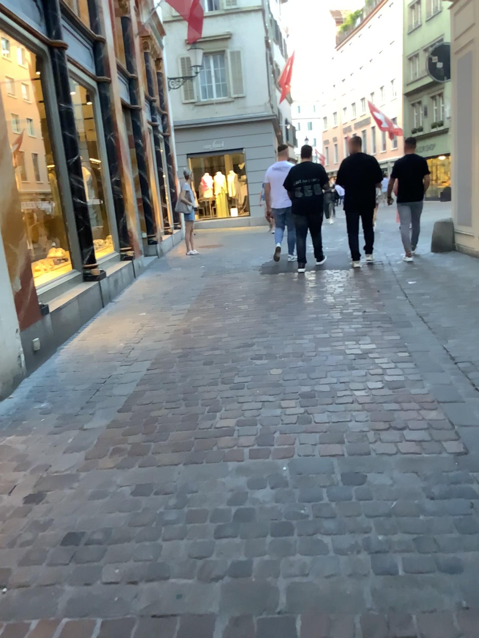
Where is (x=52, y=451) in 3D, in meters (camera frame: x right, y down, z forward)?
(-1.00, 0.75, 2.83)

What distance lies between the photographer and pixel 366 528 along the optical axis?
6.33 feet

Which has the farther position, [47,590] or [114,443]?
[114,443]

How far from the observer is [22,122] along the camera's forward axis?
4.45 meters

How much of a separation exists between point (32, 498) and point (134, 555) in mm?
729

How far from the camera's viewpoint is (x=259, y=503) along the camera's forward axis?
7.01 ft

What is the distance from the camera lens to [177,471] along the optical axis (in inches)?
97.0

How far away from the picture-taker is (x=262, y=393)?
3279 millimetres

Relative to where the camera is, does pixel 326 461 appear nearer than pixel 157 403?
Yes

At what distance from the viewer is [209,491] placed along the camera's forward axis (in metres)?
2.27

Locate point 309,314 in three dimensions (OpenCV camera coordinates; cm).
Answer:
(67, 2, 499)

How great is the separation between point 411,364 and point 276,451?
1413 millimetres

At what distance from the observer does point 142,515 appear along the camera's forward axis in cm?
215

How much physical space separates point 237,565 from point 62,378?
2.57 meters

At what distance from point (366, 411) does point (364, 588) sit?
1308 millimetres

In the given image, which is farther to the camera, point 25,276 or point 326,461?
point 25,276

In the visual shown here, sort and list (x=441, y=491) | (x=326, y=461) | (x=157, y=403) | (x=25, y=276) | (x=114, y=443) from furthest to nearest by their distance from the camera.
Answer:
(x=25, y=276)
(x=157, y=403)
(x=114, y=443)
(x=326, y=461)
(x=441, y=491)

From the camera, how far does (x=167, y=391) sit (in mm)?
3500

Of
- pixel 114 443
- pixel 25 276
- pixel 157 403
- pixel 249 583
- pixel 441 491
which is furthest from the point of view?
pixel 25 276

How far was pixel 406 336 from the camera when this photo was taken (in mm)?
4098

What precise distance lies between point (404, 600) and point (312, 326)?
3.10 m

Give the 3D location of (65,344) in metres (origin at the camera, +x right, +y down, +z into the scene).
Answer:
(-1.62, 0.30, 4.95)

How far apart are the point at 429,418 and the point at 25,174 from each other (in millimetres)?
3693
